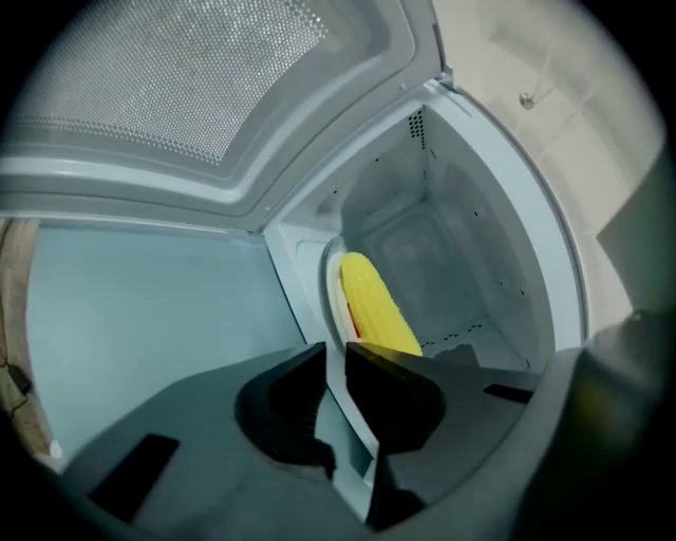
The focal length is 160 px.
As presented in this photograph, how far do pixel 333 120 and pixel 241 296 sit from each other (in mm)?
169

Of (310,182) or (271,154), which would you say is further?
(310,182)

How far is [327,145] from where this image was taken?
113mm

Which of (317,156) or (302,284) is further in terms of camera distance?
(302,284)

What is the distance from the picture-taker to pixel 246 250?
0.543 ft

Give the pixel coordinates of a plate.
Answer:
(331,291)

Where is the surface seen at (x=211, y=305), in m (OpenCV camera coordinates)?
(-0.106, 0.032, 0.113)

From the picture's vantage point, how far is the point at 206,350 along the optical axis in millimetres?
94

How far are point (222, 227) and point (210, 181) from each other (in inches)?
2.16

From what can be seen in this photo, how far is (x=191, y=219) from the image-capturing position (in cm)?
11.7

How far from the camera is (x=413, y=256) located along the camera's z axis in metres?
0.284

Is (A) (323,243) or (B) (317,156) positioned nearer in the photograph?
(B) (317,156)

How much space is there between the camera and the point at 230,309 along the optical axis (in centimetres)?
12.6

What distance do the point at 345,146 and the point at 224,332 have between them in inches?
7.38

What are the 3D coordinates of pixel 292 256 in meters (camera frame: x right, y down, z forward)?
(-0.048, -0.013, 0.168)

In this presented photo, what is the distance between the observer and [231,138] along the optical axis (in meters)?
0.083

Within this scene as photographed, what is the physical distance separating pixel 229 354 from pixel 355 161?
202 millimetres

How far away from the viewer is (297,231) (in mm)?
188
